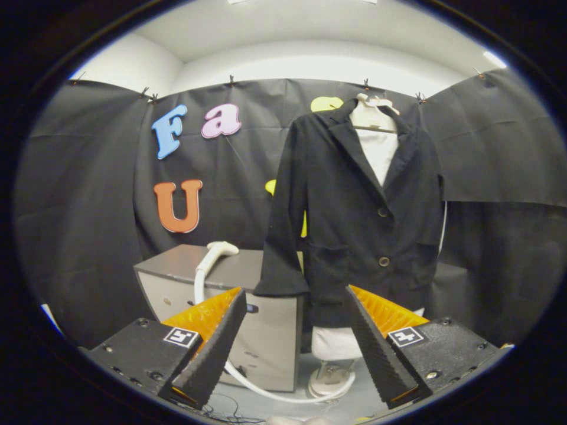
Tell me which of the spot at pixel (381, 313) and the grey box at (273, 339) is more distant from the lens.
It would be the grey box at (273, 339).
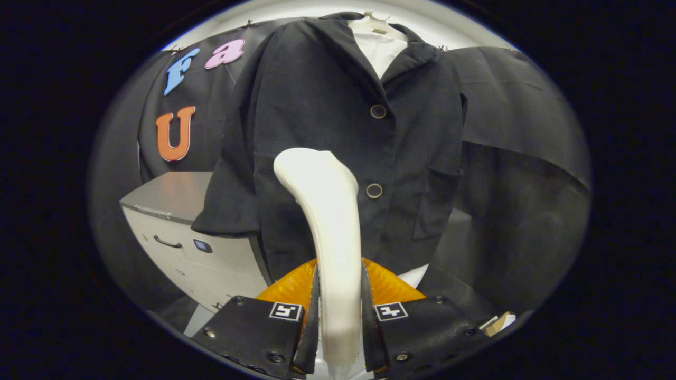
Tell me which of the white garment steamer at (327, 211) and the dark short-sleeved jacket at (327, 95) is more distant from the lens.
It would be the dark short-sleeved jacket.
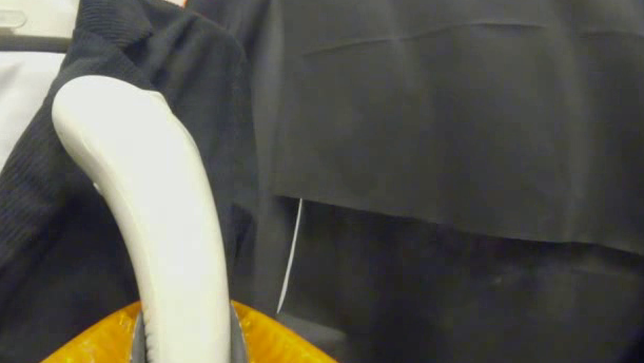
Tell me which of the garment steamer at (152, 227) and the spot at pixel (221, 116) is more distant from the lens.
It would be the spot at pixel (221, 116).
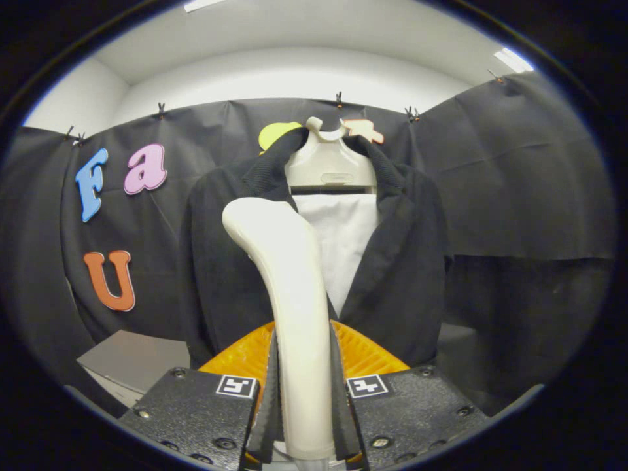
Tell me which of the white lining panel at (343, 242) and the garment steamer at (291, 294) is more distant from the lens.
It would be the white lining panel.
